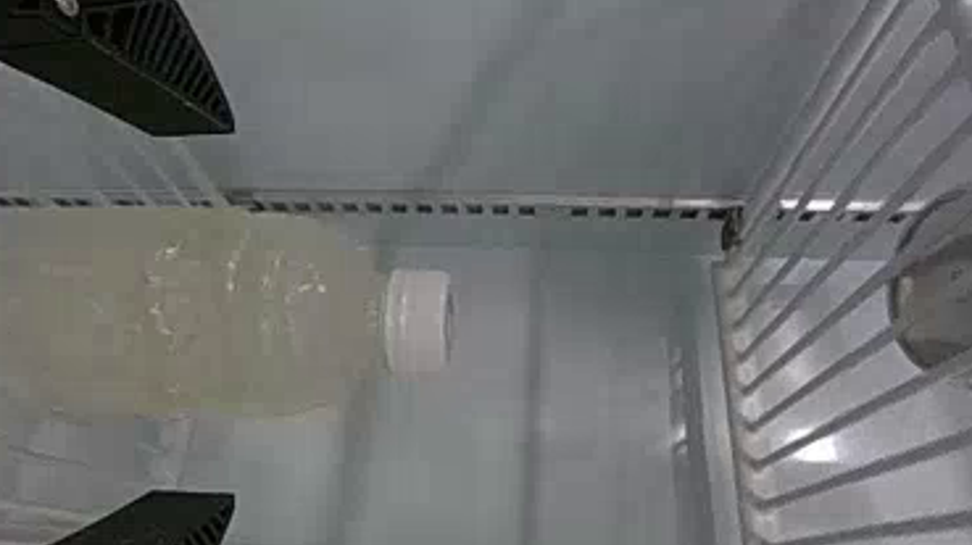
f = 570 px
The estimated width of the white cap seen at <417, 290> is 1.9 centimetres.
The true length of the white cap seen at <417, 290>, not its pixel size, is 2.9 centimetres.
The estimated distance from the bottle seen at <175, 311> to the white cap seen at <417, 290> is 6.5 centimetres.
From the lens, the white cap seen at <417, 290> is about 16.2 centimetres away.
